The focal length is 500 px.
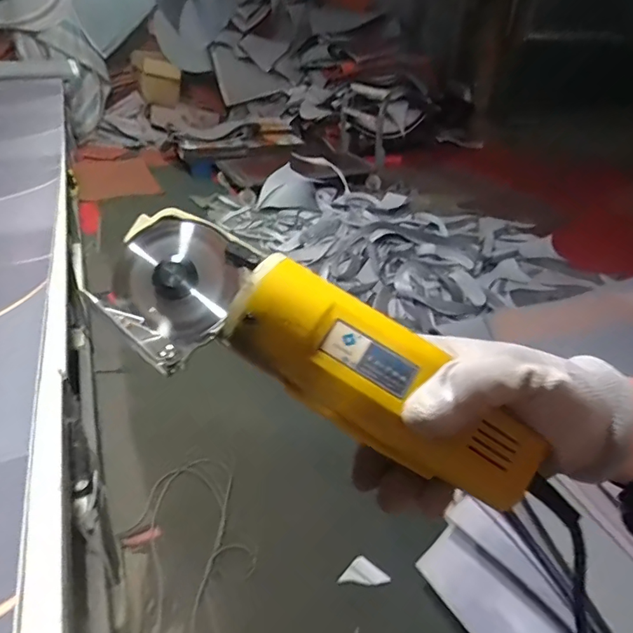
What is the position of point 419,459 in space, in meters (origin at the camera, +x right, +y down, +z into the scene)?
(0.051, 0.071, 0.247)

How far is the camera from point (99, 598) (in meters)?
1.09

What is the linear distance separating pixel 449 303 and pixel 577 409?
2643 mm

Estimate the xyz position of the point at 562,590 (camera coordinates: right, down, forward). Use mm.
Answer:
(551, 616, 1118)

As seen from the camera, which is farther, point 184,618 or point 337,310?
point 184,618

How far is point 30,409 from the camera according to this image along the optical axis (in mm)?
864

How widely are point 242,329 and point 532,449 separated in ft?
0.52

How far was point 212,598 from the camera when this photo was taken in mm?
1423

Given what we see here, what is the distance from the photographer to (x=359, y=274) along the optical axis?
9.443 ft

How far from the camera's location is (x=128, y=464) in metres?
1.95

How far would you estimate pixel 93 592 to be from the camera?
3.571ft

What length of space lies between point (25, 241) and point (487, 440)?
5.896ft

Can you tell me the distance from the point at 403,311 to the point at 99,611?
2090mm

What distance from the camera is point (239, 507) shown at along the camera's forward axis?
1.74m

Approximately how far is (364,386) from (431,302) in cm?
263.5

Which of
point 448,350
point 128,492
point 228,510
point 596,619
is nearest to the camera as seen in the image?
point 448,350

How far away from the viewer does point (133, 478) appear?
1956mm

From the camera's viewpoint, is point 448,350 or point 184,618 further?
point 184,618

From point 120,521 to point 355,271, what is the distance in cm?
170.4

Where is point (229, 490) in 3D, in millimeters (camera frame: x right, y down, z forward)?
(-307, 618, 1765)

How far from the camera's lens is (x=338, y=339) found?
0.820 feet

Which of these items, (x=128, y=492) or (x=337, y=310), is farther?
(x=128, y=492)

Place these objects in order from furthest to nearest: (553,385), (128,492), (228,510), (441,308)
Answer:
(441,308) → (128,492) → (228,510) → (553,385)
